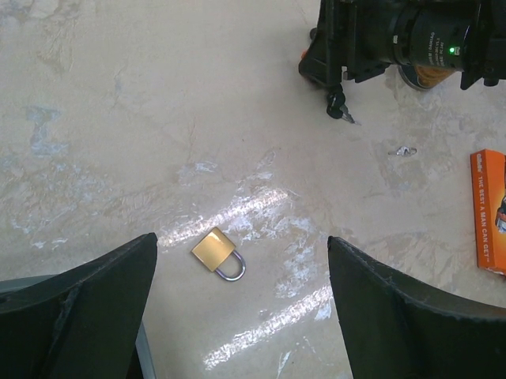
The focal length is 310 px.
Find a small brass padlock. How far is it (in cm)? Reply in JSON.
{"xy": [215, 248], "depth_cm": 31.7}
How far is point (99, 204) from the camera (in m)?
0.308
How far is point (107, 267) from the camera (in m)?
0.100
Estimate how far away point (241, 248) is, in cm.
33.8
